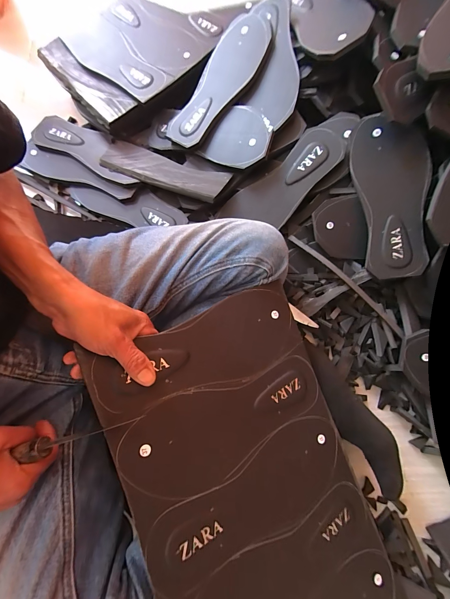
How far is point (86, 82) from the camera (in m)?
0.492
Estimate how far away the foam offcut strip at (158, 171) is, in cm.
48.2
